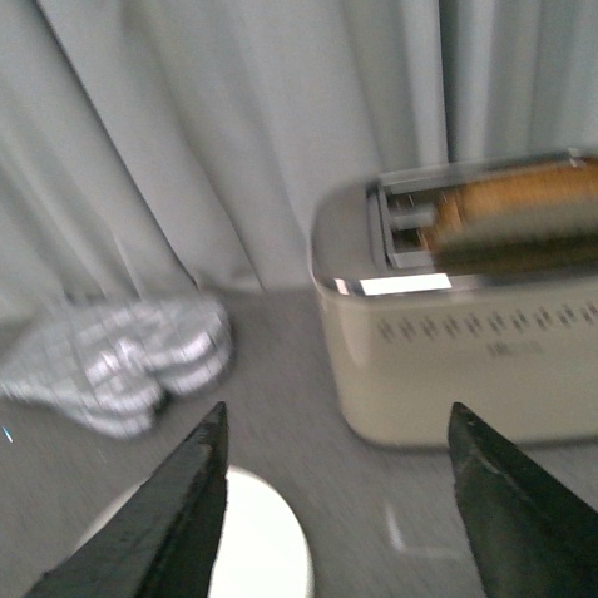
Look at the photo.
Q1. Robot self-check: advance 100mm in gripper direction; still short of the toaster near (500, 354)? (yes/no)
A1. Yes

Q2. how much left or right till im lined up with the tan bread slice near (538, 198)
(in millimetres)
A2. Right: 118mm

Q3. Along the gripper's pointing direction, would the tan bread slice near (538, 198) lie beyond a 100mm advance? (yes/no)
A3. Yes

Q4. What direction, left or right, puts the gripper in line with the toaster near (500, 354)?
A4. Right

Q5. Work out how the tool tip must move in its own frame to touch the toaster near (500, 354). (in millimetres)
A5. Right: 126mm, down: 116mm and forward: 181mm

